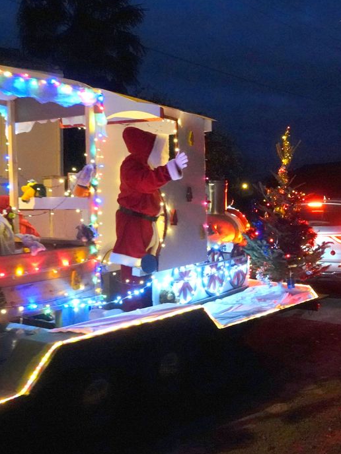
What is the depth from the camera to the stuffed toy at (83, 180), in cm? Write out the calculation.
Edges: (86, 164), (82, 197)
Real span parallel to the image plane ≈ 34.1 cm
Span in the image = √((86 − 82)² + (197 − 164)²) = 33 px
Focal length ≈ 600 px
Depth = focal length × real span ÷ span in the image = 600 × 34.1 ÷ 33 = 620.0 cm
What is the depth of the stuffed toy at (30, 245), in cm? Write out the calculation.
Edges: (21, 232), (35, 254)
Real span parallel to the image plane ≈ 22.7 cm
Span in the image = √((35 − 21)² + (254 − 232)²) = 26 px
Depth = focal length × real span ÷ span in the image = 600 × 22.7 ÷ 26 = 523.8 cm
